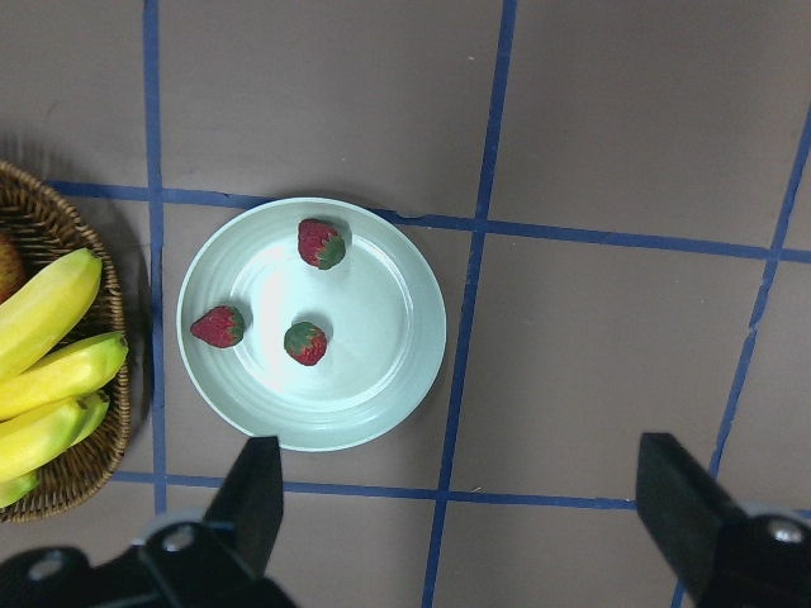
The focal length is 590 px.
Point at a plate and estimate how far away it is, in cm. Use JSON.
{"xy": [375, 304], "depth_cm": 45.3}
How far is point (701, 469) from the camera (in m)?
0.122
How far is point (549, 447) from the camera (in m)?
0.506
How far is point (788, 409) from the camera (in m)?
0.512
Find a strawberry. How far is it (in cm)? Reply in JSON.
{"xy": [322, 247], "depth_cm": 41.3}
